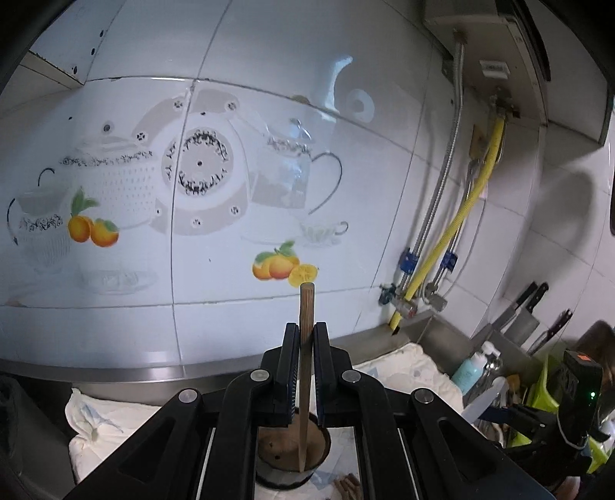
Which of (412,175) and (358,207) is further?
(412,175)

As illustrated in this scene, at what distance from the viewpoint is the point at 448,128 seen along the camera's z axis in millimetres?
348

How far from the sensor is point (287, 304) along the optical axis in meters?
0.344

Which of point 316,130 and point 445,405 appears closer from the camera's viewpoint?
point 445,405

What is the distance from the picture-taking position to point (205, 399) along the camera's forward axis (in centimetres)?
7.1

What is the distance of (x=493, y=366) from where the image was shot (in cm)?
56.9

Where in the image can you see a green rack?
(542, 390)

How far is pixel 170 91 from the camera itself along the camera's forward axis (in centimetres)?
14.6

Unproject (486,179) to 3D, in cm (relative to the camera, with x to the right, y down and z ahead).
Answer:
(33.2, -16.3, 32.6)

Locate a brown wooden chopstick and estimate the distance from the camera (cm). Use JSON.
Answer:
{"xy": [306, 369], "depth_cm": 11.7}

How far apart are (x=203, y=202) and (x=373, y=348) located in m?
0.450

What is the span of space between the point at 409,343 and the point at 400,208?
41.2cm

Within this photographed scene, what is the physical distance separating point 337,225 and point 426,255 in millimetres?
272

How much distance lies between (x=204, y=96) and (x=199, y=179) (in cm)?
8.7

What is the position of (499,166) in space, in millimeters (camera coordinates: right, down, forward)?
(487, -256, 415)

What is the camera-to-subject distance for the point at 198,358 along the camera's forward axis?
30.4 centimetres

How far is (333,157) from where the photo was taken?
0.269m

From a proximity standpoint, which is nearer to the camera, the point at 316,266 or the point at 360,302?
the point at 316,266

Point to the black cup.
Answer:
(294,458)

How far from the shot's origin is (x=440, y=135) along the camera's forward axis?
0.346 meters
